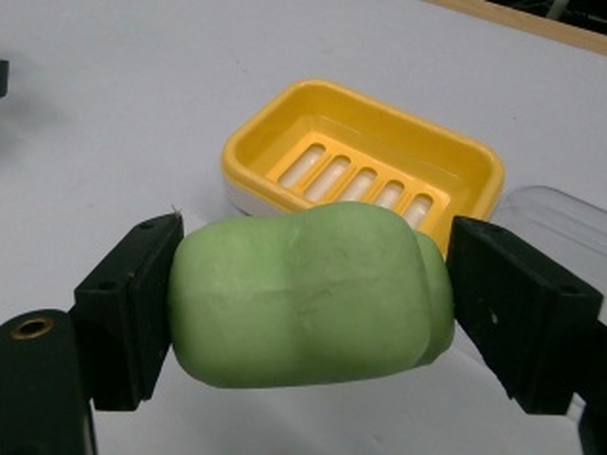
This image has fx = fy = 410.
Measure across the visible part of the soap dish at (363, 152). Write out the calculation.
Physical size ≈ 13.0 cm
Opposite edges: (246, 122), (486, 217)
Size in the image = √((486 − 246)² + (217 − 122)²) = 258 px
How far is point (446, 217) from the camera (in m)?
0.22
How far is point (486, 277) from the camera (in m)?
0.08
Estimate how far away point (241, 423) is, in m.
0.17
